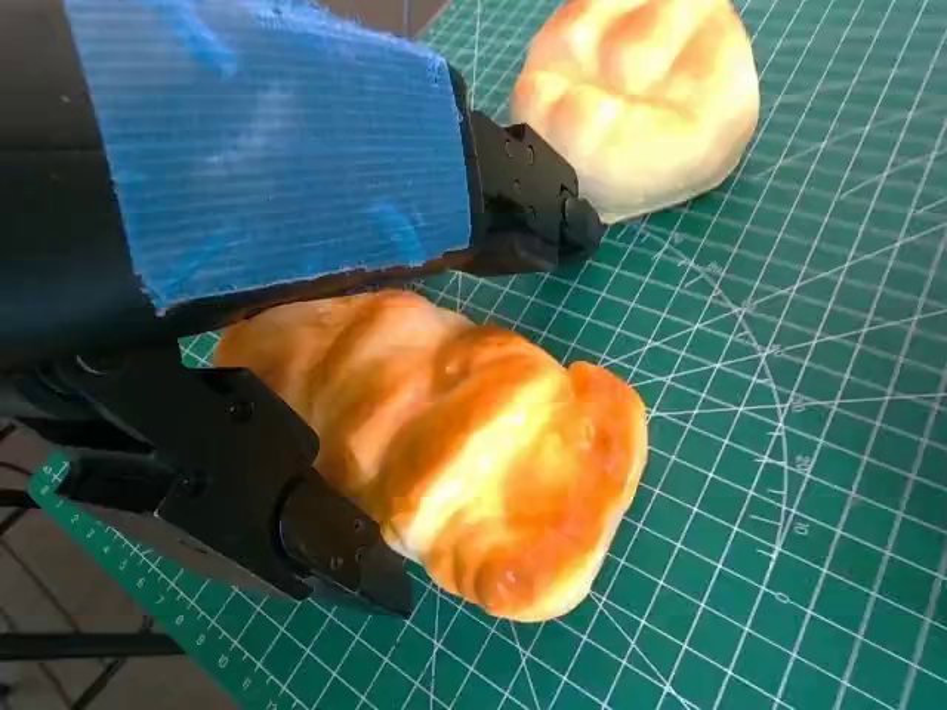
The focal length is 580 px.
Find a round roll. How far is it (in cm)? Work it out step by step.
Position in the image: (637, 104)
Opposite edges: (511, 112), (758, 112)
Size in the image = 758 - 511 = 247 px
Real size ≈ 7.1 cm
Depth = focal length × real size / size in the image = 580 × 7.1 / 247 = 16.7 cm
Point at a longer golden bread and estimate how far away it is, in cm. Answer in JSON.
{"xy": [446, 474], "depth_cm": 11.9}
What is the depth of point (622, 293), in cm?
17.4
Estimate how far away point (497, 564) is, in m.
0.116
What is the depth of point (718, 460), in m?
0.143
